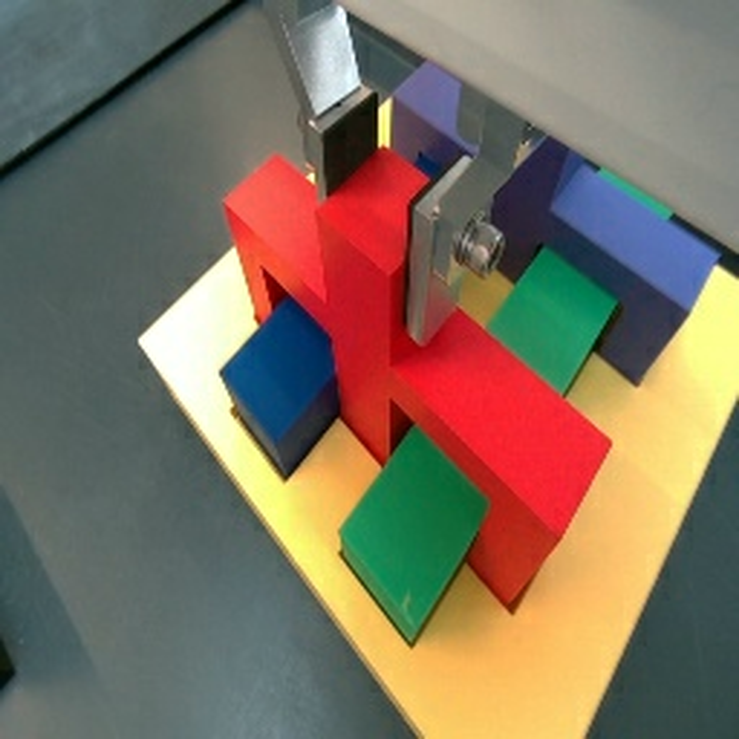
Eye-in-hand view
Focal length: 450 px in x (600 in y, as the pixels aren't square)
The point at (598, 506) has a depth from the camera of 189 millimetres.
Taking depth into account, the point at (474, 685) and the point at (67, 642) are 200 millimetres apart.
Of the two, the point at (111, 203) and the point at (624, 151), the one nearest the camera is the point at (624, 151).
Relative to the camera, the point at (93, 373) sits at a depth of 284 millimetres.
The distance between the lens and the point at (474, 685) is 165 millimetres.
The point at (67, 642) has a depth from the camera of 225 millimetres.
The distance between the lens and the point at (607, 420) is 204 millimetres.
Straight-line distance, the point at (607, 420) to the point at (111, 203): 350 millimetres.
